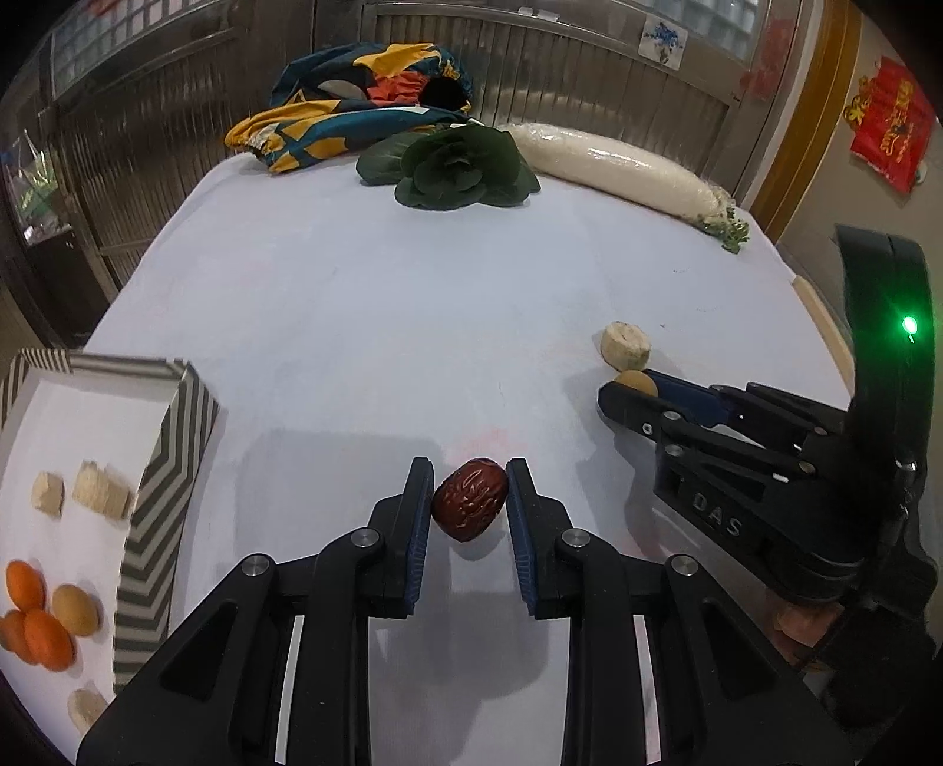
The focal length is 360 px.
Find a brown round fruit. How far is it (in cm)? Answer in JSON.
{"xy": [470, 498], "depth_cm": 10.7}
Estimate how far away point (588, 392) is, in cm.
19.0
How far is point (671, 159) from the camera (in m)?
0.49
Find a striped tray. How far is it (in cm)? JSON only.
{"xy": [178, 442], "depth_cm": 11.8}
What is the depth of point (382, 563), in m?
0.07
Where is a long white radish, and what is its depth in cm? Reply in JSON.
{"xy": [620, 168], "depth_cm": 33.3}
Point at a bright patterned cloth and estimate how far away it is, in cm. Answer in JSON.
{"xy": [358, 83], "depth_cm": 34.7}
